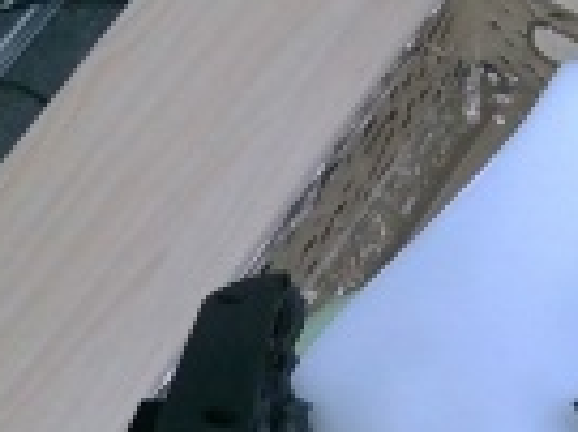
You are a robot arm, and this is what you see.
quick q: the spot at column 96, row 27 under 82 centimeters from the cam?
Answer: no
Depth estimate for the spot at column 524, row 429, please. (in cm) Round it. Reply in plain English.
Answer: From the viewpoint of this photo, the spot at column 524, row 429 is 9 centimeters away.
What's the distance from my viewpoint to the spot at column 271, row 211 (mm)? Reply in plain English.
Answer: The range from the camera to the spot at column 271, row 211 is 486 millimeters.
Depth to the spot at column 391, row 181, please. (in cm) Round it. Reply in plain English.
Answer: The spot at column 391, row 181 has a depth from the camera of 47 centimeters.
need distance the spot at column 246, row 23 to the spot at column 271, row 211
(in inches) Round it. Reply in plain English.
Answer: The spot at column 271, row 211 lies at a distance from the spot at column 246, row 23 of about 5 inches.
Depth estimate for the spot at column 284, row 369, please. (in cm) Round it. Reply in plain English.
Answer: The spot at column 284, row 369 sits 10 centimeters from the camera.
